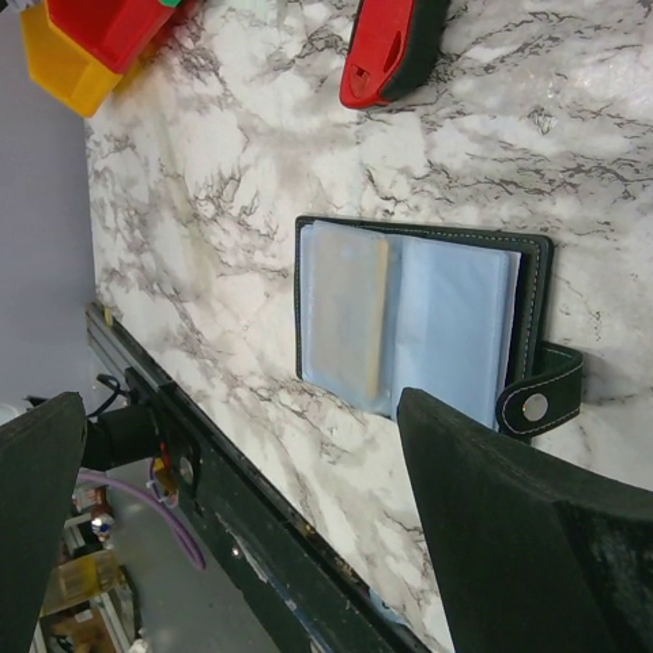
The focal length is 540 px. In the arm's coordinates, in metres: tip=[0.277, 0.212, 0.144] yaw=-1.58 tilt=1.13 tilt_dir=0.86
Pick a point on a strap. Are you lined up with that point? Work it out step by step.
Strap: at (540, 402)
Where the gripper would land if lowered vertically: (502, 338)
Error right in the picture ≈ 0.028 m
Error up in the picture ≈ -0.013 m
Picture right, in the arm's axes = (cos(yaw), sin(yaw)) = (cos(-1.58), sin(-1.58)) = (-0.009, -1.000)
Picture up, in the arm's axes = (-sin(yaw), cos(yaw)) = (1.000, -0.009)
Move = error right × picture right + error up × picture up = 0.028 × (-0.009, -1.000) + (-0.013) × (1.000, -0.009) = (-0.013, -0.028) m
Goal = tip + move = (0.277, 0.212) + (-0.013, -0.028) = (0.264, 0.184) m
Distance to move = √((-0.013)² + (-0.028)²) = 0.031 m
Lined up (within 0.02 m)? 0.031 ≥ 0.02, so no
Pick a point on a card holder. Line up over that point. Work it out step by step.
Card holder: at (377, 333)
Where the gripper would land if lowered vertically: (502, 338)
Error right in the picture ≈ -0.073 m
Error up in the picture ≈ -0.014 m
Picture right, in the arm's axes = (cos(yaw), sin(yaw)) = (cos(-1.58), sin(-1.58)) = (-0.009, -1.000)
Picture up, in the arm's axes = (-sin(yaw), cos(yaw)) = (1.000, -0.009)
Move = error right × picture right + error up × picture up = -0.073 × (-0.009, -1.000) + (-0.014) × (1.000, -0.009) = (-0.013, 0.073) m
Goal = tip + move = (0.277, 0.212) + (-0.013, 0.073) = (0.264, 0.285) m
Distance to move = √((-0.013)² + 0.073²) = 0.074 m
Lined up to begin with (within 0.02 m)? 0.074 ≥ 0.02, so no
